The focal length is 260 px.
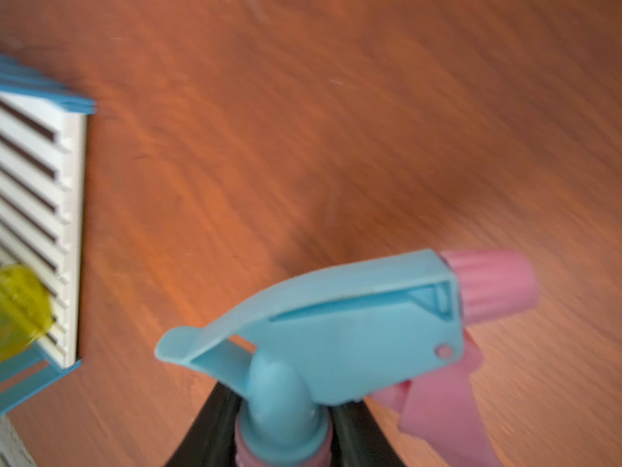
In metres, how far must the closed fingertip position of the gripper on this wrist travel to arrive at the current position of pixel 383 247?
0.087

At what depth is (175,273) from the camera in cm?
21.7

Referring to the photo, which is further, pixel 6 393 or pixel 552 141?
pixel 6 393

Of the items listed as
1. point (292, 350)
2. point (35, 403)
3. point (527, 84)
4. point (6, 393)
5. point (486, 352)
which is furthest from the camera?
point (35, 403)

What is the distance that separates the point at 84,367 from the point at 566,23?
1.623ft

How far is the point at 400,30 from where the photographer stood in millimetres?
129

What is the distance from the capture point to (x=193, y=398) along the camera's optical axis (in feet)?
0.800

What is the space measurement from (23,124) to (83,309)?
0.629ft

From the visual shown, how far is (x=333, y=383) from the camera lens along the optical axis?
0.070 metres

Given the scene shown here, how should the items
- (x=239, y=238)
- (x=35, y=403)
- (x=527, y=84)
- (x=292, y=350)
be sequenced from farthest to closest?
(x=35, y=403) > (x=239, y=238) > (x=527, y=84) > (x=292, y=350)

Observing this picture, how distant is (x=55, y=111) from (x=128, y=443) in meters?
0.357

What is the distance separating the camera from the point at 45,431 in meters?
0.405

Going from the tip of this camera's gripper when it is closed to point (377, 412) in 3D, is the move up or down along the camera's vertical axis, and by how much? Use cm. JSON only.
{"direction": "down", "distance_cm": 6.1}

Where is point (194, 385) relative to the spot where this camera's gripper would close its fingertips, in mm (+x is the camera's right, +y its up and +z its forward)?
(-102, -84, 144)

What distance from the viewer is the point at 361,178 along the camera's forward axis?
0.150m

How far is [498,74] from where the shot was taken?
0.398 ft

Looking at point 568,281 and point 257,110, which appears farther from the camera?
point 257,110

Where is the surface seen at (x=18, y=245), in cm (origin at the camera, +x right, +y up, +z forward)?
(-34.3, -1.4, 27.4)

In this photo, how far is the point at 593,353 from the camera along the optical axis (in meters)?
0.133

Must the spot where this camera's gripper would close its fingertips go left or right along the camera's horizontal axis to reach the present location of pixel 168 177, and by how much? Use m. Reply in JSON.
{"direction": "left", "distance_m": 0.105}

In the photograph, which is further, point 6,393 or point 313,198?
point 6,393

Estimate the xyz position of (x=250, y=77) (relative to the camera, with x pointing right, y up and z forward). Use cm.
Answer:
(-3.8, 9.0, 15.9)

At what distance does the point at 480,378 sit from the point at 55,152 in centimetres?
35.8

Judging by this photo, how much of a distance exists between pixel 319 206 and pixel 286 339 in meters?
0.104

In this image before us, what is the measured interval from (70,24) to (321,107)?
0.232 metres

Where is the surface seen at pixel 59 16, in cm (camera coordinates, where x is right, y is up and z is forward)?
(-21.2, 17.1, 19.7)

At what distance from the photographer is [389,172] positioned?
14.5cm
